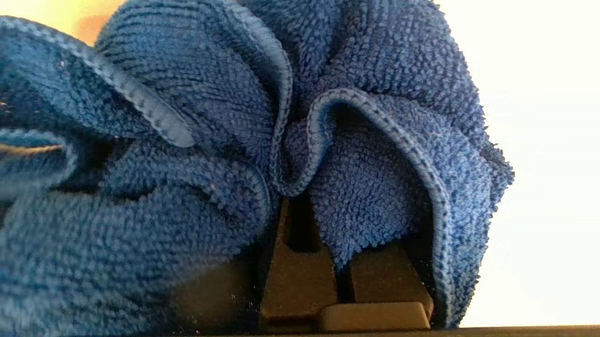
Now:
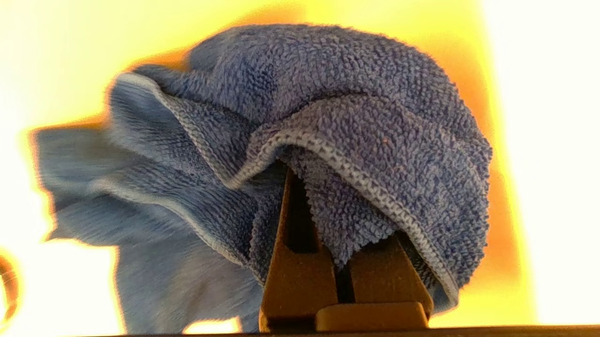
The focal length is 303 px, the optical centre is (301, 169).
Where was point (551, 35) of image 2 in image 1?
out of view
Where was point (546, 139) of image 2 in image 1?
out of view
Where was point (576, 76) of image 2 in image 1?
out of view
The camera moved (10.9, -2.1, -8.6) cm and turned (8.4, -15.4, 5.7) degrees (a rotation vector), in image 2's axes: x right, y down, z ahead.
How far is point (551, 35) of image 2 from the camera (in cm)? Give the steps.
Match in image 1: out of view, so can't triangulate
Estimated depth ≈ 15.9 cm
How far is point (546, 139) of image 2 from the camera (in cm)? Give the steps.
Match in image 1: out of view, so can't triangulate
Estimated depth ≈ 16.2 cm
